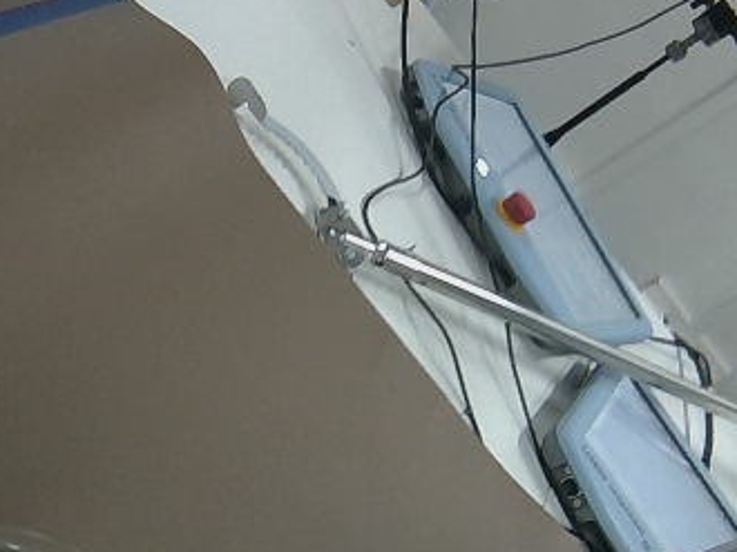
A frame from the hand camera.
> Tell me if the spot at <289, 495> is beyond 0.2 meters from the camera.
yep
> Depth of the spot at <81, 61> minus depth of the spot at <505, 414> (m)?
-0.366 meters
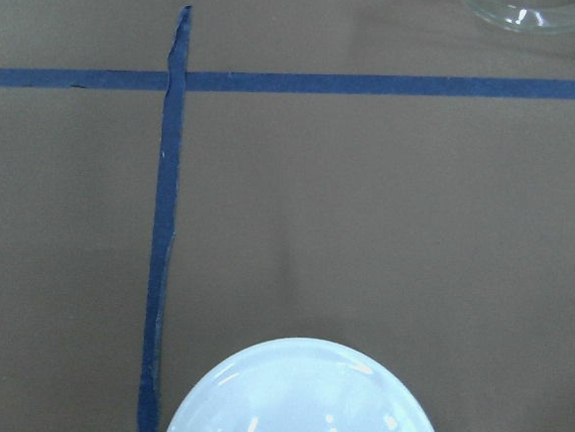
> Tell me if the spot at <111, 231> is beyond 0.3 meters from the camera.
nope
